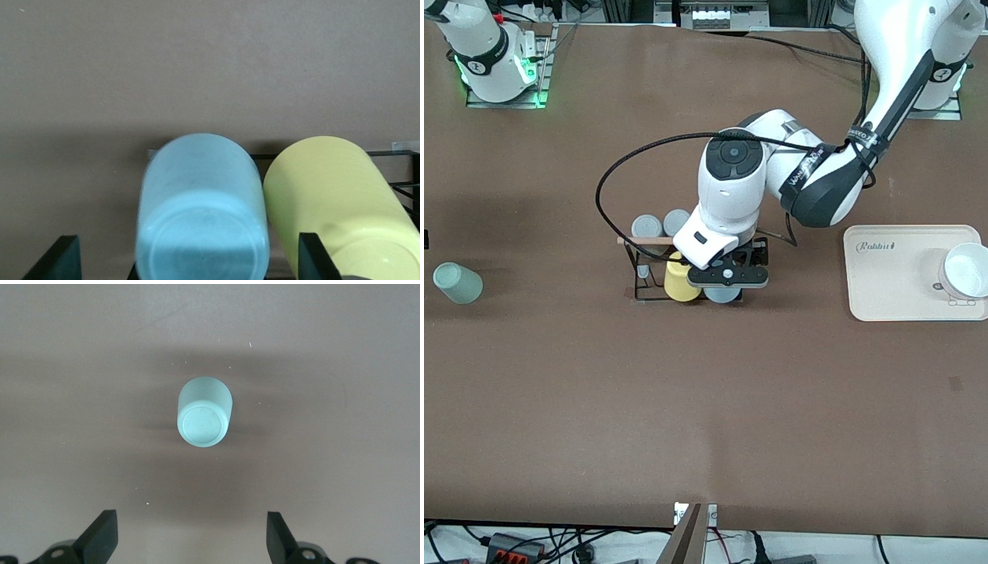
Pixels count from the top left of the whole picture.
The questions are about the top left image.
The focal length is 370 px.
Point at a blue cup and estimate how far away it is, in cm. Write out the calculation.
Pixel: (202, 226)
Edges: (137, 225), (267, 225)
Size in pixels = 267 - 137 = 130 px
Physical size ≈ 5.9 cm
Distance = focal length * physical size / size in pixels = 370 * 5.9 / 130 = 16.8 cm
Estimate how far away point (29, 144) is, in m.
0.312
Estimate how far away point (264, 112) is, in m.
0.318
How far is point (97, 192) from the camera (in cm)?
31.5
